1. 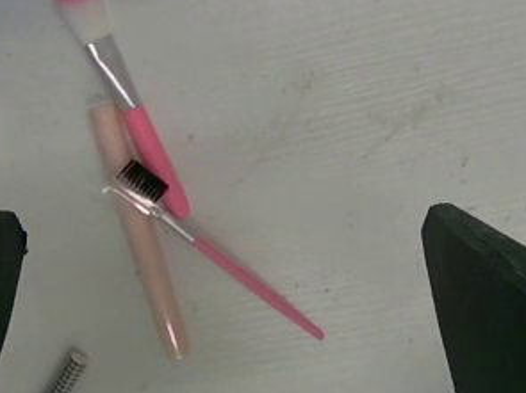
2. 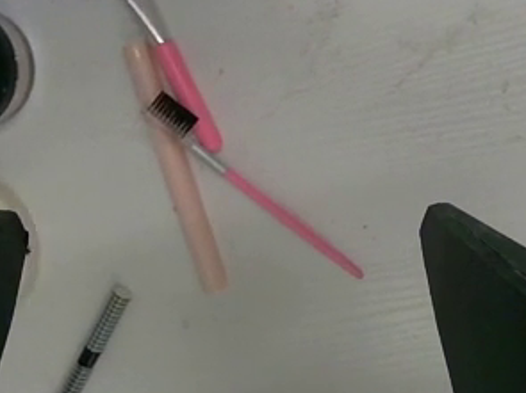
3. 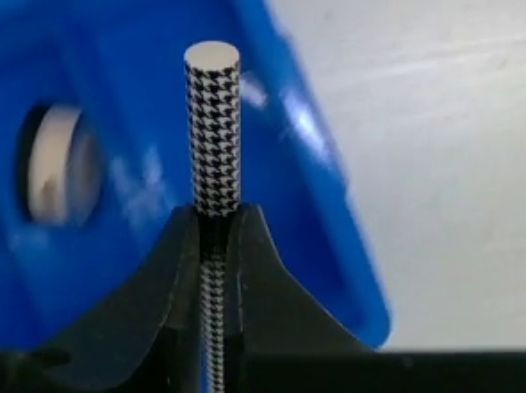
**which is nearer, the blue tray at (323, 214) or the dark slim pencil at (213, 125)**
the dark slim pencil

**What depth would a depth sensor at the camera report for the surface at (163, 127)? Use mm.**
367 mm

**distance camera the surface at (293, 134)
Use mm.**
284 mm

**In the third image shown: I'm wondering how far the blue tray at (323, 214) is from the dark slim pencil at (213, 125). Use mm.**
174 mm

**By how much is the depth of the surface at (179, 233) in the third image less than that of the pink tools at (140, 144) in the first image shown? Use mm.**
205 mm

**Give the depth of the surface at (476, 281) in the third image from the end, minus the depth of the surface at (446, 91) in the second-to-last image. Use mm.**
-207 mm

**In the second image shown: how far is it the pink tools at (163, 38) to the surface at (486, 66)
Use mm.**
152 mm

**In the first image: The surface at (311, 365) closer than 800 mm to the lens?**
yes

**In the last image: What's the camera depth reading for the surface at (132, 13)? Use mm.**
360 mm

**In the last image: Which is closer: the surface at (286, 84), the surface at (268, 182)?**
the surface at (286, 84)

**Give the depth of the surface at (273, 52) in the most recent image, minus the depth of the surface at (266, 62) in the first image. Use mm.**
-47 mm

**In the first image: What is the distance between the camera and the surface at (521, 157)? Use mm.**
345 mm

